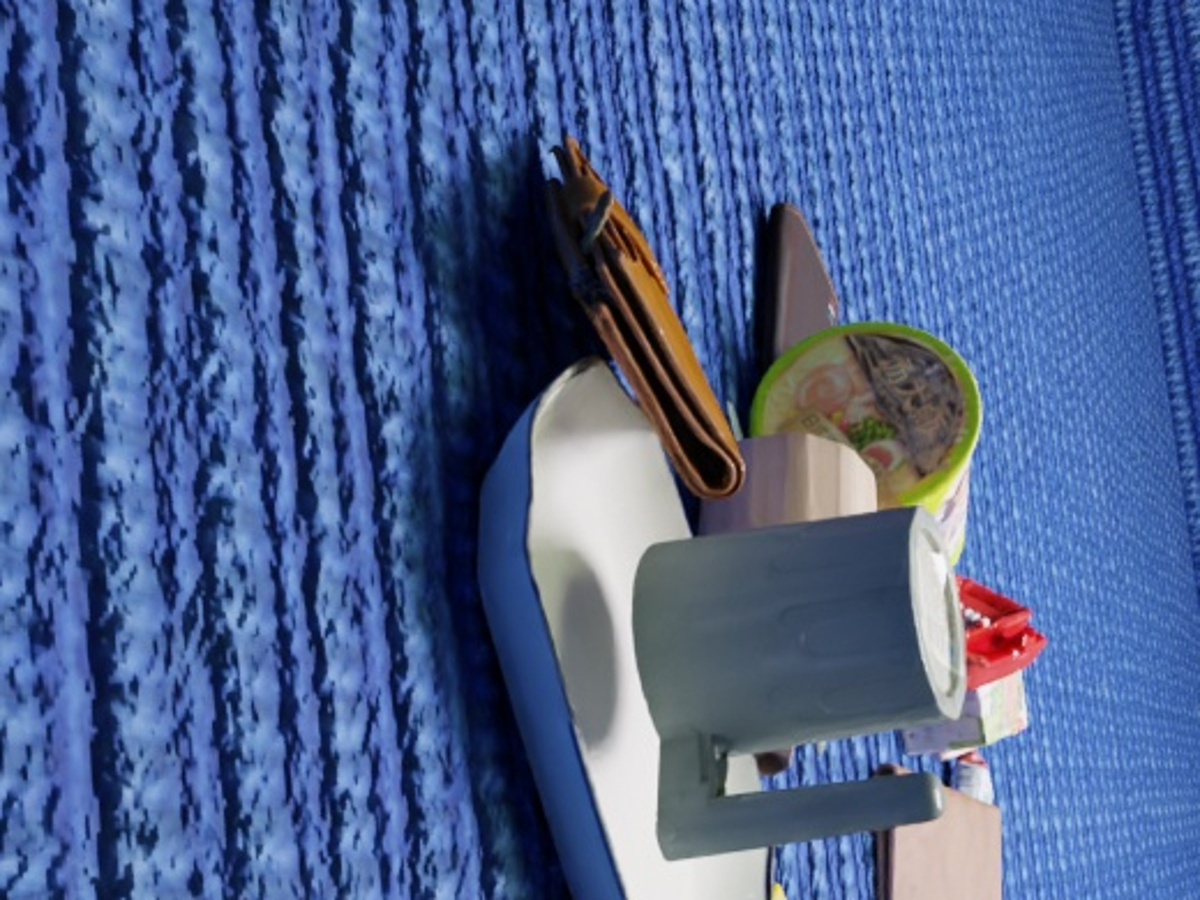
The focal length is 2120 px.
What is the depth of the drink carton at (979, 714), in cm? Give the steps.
Edges: (903, 746), (1027, 699)
Actual size across the view ≈ 8.0 cm
Size in pixels = √((1027 - 903)² + (746 - 699)²) = 133 px
Distance = focal length · actual size / size in pixels = 2120 · 8.0 / 133 = 127.5 cm
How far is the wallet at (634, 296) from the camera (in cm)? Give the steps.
Edges: (556, 149), (730, 495)
Actual size across the view ≈ 14.6 cm
Size in pixels = √((730 - 556)² + (495 - 149)²) = 387 px
Distance = focal length · actual size / size in pixels = 2120 · 14.6 / 387 = 80.0 cm
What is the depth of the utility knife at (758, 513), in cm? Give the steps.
Edges: (796, 436), (760, 774)
Actual size across the view ≈ 16.4 cm
Size in pixels = √((796 - 760)² + (774 - 436)²) = 340 px
Distance = focal length · actual size / size in pixels = 2120 · 16.4 / 340 = 102.3 cm
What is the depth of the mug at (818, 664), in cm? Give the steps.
Edges: (800, 522), (800, 842)
Actual size across the view ≈ 11.4 cm
Size in pixels = 842 - 522 = 320 px
Distance = focal length · actual size / size in pixels = 2120 · 11.4 / 320 = 75.5 cm
